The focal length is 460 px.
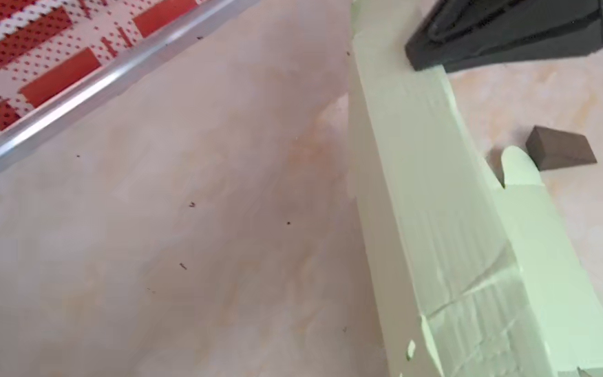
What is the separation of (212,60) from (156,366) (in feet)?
0.855

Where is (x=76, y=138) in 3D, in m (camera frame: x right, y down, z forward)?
(-0.178, -0.039, 0.436)

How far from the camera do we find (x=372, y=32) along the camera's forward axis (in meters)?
0.236

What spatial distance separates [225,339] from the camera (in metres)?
0.337

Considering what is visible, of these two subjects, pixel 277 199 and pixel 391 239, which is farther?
pixel 277 199

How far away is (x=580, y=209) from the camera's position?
35.0 cm

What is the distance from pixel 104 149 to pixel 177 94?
7.4 cm

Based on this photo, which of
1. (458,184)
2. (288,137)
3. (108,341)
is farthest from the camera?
(288,137)

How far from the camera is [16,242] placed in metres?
0.393

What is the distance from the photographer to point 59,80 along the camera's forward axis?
490 millimetres

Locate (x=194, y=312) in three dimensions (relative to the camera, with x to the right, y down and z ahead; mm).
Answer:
(-70, 81, 350)

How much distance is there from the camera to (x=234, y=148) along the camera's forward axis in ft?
1.363

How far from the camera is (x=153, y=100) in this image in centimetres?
45.0

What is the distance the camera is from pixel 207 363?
331 mm

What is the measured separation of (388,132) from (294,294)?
0.177 m

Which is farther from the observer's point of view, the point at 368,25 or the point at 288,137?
the point at 288,137

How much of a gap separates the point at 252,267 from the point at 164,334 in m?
0.070

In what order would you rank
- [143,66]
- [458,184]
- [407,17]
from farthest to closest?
1. [143,66]
2. [407,17]
3. [458,184]

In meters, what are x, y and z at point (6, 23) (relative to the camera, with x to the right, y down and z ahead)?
(-0.230, -0.126, 0.437)

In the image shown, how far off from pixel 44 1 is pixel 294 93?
0.216 m

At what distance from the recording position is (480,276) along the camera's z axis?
0.150m

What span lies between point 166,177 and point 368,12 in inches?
8.99

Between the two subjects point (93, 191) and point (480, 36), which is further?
point (93, 191)
